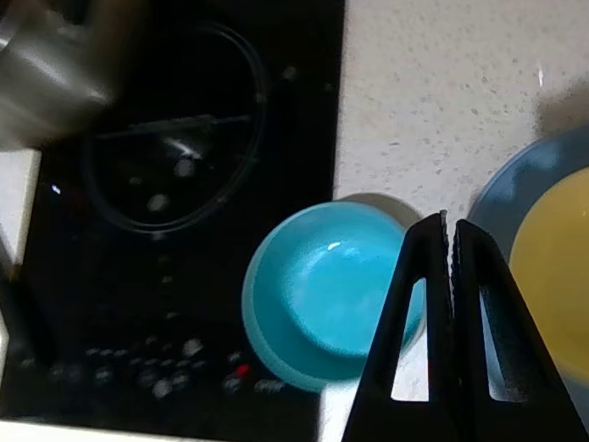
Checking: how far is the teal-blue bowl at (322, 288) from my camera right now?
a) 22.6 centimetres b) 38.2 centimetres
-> b) 38.2 centimetres
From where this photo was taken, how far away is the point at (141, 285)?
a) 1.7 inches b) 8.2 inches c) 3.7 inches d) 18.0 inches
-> d) 18.0 inches
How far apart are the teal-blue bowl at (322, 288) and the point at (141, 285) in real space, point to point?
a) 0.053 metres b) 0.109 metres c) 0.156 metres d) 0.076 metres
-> c) 0.156 metres
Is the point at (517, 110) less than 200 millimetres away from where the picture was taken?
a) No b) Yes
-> a) No
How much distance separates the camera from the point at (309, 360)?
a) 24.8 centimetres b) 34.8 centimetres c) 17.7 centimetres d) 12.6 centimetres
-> b) 34.8 centimetres
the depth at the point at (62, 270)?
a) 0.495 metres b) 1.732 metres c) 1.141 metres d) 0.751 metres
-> a) 0.495 metres
